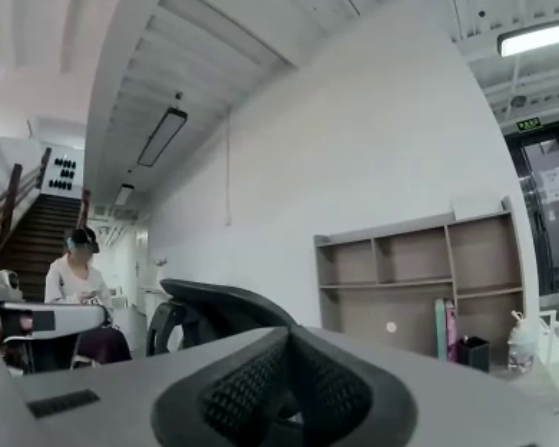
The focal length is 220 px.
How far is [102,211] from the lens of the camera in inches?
175.48

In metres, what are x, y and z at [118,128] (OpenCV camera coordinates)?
(-1.991, -1.160, 2.193)

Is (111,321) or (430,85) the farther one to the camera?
(111,321)

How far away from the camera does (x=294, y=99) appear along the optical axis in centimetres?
152.0

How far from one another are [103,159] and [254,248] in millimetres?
3008

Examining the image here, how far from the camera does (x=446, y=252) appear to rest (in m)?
0.77

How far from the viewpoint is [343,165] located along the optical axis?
1186mm

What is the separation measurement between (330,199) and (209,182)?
152.3 cm

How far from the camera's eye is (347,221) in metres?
1.14

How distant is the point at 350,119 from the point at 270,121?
2.474ft

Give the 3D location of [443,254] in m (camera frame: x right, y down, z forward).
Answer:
(0.699, 0.134, 0.780)

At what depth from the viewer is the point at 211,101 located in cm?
204.1

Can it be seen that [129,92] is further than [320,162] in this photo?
Yes

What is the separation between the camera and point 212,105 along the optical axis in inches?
83.19

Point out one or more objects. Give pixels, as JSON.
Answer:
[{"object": "chair", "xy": [220, 300]}]

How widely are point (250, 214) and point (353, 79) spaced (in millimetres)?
1225

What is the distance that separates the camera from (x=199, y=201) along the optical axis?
2.41 m

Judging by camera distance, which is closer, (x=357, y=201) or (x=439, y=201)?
(x=439, y=201)
